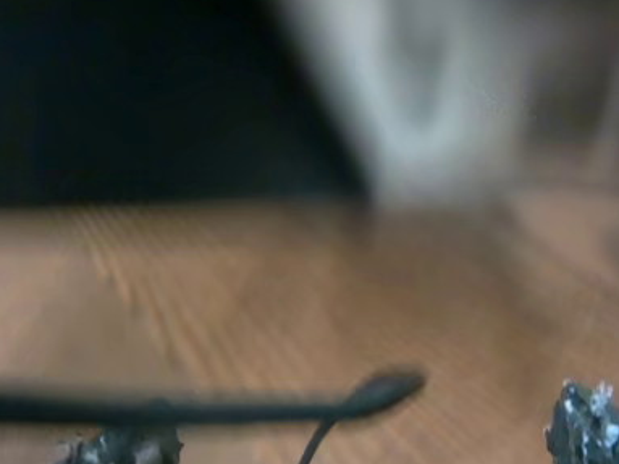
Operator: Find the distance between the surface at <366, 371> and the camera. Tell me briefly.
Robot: The z-distance from the camera to the surface at <366, 371> is 32.9 centimetres.
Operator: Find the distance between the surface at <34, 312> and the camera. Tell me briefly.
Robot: The z-distance from the camera to the surface at <34, 312> is 52.8 centimetres.
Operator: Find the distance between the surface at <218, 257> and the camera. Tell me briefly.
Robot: The z-distance from the camera to the surface at <218, 257> is 46.2 centimetres.
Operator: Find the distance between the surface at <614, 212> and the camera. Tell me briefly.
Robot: The z-distance from the camera to the surface at <614, 212> is 32.2 centimetres.
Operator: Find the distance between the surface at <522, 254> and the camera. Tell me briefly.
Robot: The z-distance from the camera to the surface at <522, 254> is 33.3 centimetres.
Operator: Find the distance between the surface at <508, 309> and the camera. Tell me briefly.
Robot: The z-distance from the camera to the surface at <508, 309> is 31.2 centimetres.
